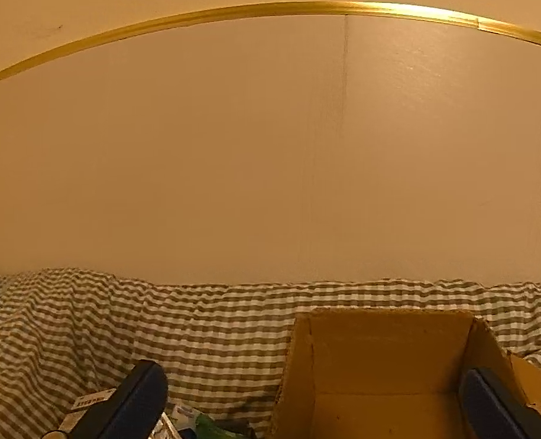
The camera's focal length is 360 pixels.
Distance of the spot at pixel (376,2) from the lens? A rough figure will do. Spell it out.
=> Forty-nine centimetres
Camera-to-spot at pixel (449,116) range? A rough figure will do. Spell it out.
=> Fifty-one centimetres
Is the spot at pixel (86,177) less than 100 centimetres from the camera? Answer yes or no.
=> Yes
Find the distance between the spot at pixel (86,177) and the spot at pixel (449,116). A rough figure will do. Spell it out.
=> Sixty-seven centimetres
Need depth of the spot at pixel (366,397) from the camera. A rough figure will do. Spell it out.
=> Forty-five centimetres
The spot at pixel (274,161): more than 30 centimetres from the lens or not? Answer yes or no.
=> Yes
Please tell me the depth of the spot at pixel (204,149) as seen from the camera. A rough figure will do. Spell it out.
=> Sixty-one centimetres
